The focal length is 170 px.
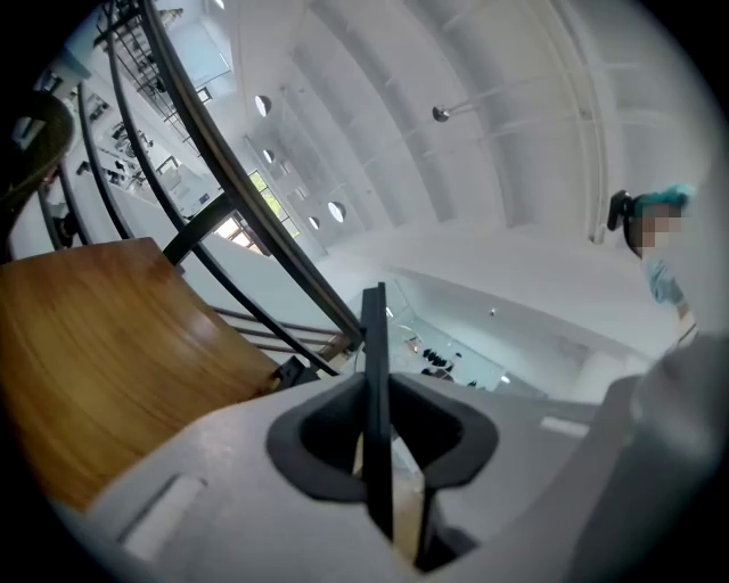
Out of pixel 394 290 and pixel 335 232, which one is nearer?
pixel 394 290

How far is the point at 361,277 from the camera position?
13.399ft

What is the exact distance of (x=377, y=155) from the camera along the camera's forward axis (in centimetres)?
347.9

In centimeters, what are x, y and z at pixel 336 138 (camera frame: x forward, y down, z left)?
(363.8, -404.6, 92.0)

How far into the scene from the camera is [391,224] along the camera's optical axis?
4.849m

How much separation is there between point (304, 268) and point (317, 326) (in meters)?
1.892

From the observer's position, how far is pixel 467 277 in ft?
6.607

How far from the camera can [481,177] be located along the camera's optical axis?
7.349 ft

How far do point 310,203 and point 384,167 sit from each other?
3479 millimetres

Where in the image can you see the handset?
[374, 376]

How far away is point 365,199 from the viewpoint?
4.887 m

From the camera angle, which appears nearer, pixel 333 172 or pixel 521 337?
pixel 521 337

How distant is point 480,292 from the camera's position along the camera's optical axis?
176.9 cm

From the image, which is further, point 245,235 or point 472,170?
point 245,235

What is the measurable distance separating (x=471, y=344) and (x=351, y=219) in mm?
5465

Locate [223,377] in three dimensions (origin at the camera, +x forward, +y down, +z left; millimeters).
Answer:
(271, 182, 307)

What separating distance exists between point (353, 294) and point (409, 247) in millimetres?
1535

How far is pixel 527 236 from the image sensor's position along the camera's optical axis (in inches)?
75.07
